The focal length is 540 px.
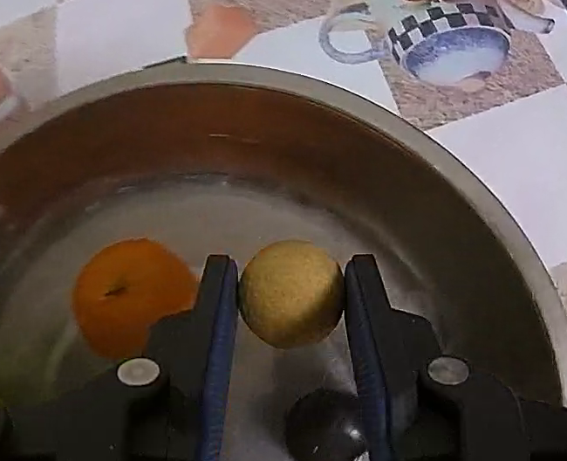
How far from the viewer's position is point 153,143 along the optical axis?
0.185 metres

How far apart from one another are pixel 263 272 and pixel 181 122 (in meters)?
0.079

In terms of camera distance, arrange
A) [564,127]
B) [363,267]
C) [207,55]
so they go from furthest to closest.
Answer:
[207,55], [564,127], [363,267]

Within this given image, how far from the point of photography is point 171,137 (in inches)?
7.22

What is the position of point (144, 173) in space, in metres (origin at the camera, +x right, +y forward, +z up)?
(-0.051, 0.191, 0.020)

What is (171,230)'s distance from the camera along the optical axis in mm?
188

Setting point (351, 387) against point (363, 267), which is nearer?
point (363, 267)

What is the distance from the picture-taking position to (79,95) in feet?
0.574

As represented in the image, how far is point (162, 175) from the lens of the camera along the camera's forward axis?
0.191 metres

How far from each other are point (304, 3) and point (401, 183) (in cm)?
9.9

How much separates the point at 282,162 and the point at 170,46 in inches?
3.11

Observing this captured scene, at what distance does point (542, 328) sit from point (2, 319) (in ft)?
0.612

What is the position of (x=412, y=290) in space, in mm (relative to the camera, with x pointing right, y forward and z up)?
(40, 166, -20)

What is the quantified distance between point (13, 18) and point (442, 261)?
235 millimetres

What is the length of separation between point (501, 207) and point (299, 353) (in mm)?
77

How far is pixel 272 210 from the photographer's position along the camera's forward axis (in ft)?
0.601

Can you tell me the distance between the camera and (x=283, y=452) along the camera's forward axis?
16.3cm

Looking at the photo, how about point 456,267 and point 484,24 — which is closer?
point 456,267

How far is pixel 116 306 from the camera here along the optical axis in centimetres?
14.9

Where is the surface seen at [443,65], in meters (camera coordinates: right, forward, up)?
(0.062, 0.191, 0.061)

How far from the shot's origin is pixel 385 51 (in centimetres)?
19.6

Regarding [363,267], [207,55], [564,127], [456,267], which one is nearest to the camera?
[363,267]

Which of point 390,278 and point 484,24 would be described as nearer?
point 390,278
